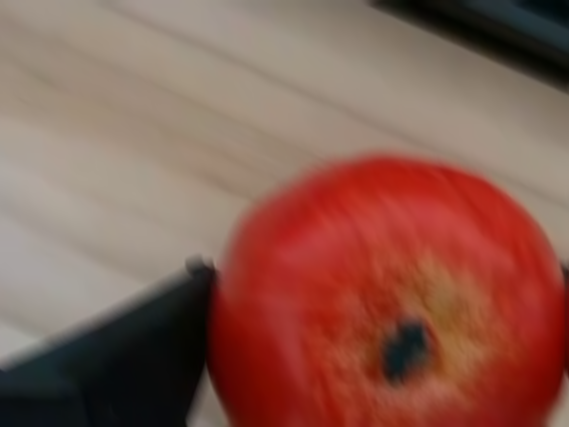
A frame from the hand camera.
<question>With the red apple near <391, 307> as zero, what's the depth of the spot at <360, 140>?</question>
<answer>about 72 mm</answer>
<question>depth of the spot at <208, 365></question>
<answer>about 96 mm</answer>
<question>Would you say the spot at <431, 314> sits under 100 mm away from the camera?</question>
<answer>yes</answer>
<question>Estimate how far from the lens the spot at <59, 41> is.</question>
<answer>about 155 mm</answer>
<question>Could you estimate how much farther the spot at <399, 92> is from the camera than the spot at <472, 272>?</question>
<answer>about 74 mm</answer>
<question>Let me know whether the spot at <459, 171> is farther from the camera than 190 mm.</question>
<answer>no</answer>
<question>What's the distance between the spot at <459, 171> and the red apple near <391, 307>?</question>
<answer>about 31 mm</answer>
